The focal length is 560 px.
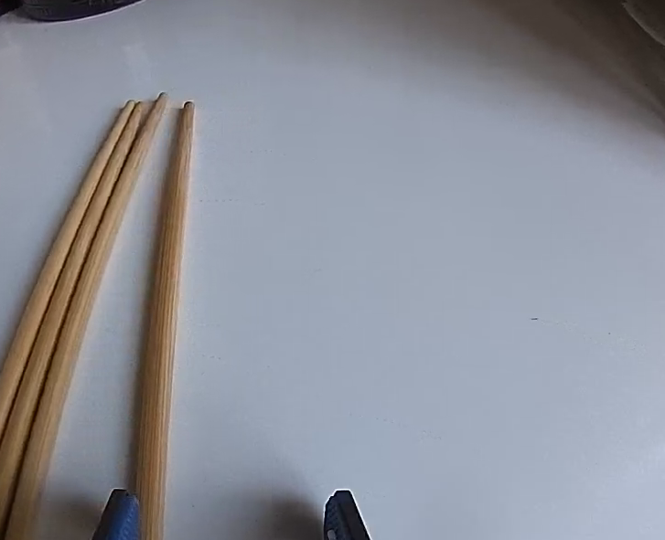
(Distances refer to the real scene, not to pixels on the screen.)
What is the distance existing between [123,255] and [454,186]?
0.116 meters

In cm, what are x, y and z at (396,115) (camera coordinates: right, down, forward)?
(2.7, -6.4, 22.4)

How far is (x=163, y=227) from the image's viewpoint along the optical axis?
175 mm

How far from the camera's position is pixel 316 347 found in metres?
0.153

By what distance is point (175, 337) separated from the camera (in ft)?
0.499

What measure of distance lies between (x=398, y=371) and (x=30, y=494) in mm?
102

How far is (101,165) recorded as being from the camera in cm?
19.3

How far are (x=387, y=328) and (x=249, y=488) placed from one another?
0.060 m

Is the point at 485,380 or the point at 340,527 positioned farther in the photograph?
the point at 485,380

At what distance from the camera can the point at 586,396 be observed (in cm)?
15.0

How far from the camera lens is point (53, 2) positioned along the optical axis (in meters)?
0.279

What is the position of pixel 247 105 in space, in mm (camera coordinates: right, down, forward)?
(-33, -69, 225)

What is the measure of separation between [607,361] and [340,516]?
0.102 metres

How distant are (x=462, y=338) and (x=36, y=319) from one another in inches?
4.92

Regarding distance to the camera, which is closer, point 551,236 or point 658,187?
point 551,236

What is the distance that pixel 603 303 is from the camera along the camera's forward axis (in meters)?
0.171

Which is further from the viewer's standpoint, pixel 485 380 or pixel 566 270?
pixel 566 270

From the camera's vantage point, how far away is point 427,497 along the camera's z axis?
0.421ft

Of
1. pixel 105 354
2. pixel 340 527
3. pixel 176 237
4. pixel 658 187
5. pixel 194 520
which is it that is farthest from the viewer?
pixel 658 187

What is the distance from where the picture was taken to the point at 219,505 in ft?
0.405

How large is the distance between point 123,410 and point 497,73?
225 mm

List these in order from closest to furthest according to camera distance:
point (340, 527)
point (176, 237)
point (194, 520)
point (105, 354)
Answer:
1. point (340, 527)
2. point (194, 520)
3. point (105, 354)
4. point (176, 237)

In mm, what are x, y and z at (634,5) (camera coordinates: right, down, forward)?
(201, -180, 299)
